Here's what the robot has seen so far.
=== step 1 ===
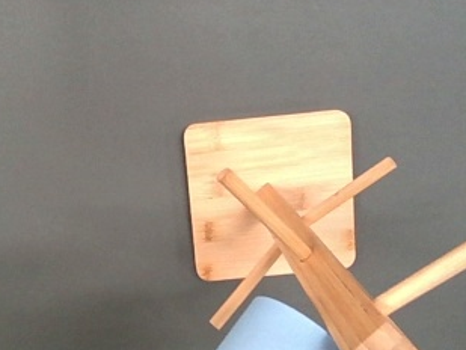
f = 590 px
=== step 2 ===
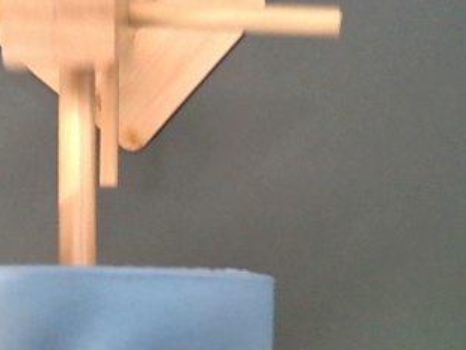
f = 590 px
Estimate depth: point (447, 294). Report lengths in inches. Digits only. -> 21.8
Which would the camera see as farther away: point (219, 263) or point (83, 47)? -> point (219, 263)
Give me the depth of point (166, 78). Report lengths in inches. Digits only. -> 18.1
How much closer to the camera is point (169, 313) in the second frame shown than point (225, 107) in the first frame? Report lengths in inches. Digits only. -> 18.7
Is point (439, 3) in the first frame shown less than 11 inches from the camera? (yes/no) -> no
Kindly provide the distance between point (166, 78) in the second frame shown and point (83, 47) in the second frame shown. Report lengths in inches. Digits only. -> 13.4
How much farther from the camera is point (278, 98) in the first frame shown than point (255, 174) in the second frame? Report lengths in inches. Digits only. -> 3.5
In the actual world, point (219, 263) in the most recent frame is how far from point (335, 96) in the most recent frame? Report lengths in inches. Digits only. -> 6.7
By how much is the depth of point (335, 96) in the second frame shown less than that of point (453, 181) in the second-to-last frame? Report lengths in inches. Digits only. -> 5.1
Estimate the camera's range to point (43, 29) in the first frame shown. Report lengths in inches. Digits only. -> 21.7
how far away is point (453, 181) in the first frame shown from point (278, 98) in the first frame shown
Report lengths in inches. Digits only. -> 7.7
